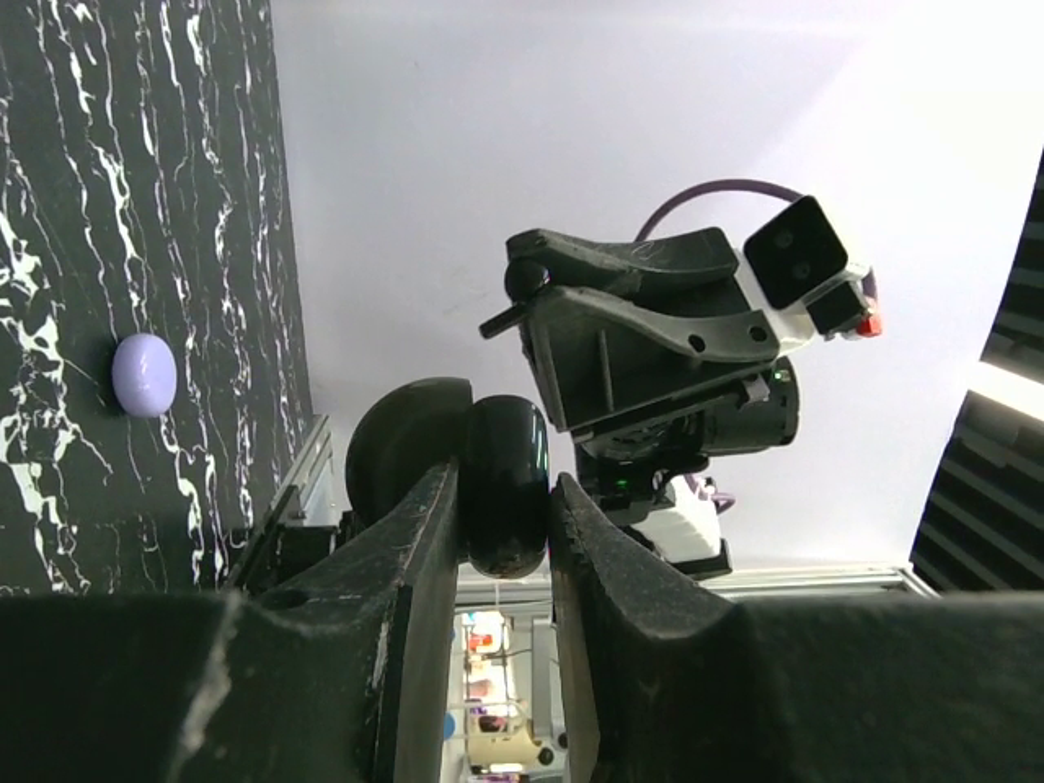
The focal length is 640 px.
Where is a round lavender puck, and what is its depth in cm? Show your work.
Pixel: (144, 374)
Opposite edges: (138, 333), (145, 416)
Span in pixels = sqrt((145 - 138)^2 + (416 - 333)^2) = 83 px
True span ≈ 4.8 cm
Distance from the camera = focal length * true span / span in pixels = 640 * 4.8 / 83 = 37.0 cm
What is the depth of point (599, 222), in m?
0.814
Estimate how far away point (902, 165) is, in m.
0.804
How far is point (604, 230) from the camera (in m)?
0.819
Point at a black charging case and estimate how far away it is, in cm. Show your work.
Pixel: (506, 473)
Opposite edges: (504, 395), (504, 578)
Span in pixels = 578 - 395 = 183 px
True span ≈ 4.2 cm
Distance from the camera = focal length * true span / span in pixels = 640 * 4.2 / 183 = 14.7 cm
